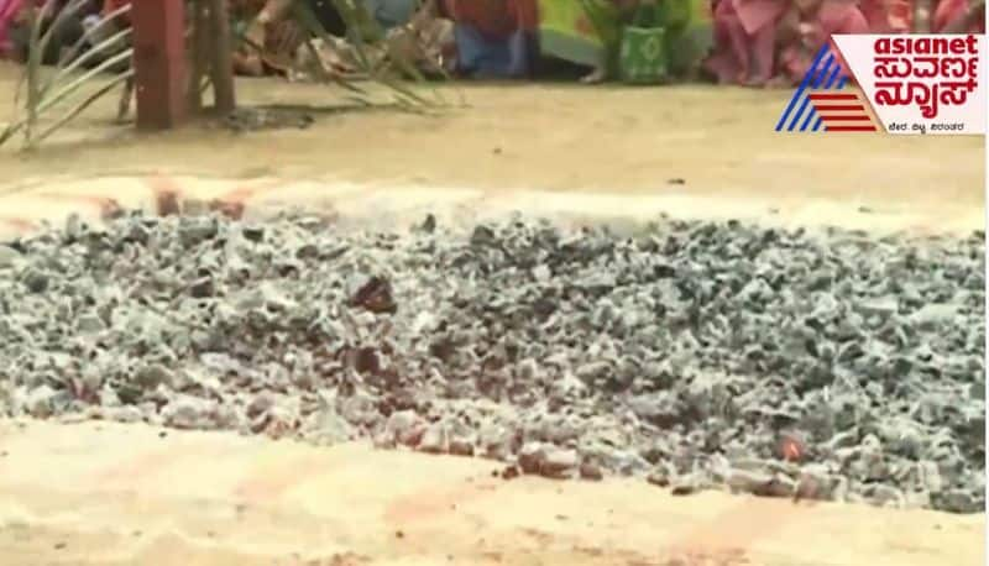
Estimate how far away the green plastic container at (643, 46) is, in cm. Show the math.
Edges: (644, 0), (643, 84)
Real span ~ 27.1 cm
Span in pixels = sqrt((644 - 643)**2 + (84 - 0)**2) = 84 px
Focal length ~ 3350 px
Depth = focal length * real span / span in pixels = 3350 * 27.1 / 84 = 1080.8 cm
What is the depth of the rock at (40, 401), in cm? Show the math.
Edges: (26, 401), (59, 401)
Real span ~ 5.7 cm
Span in pixels = 59 - 26 = 33 px
Depth = focal length * real span / span in pixels = 3350 * 5.7 / 33 = 578.6 cm
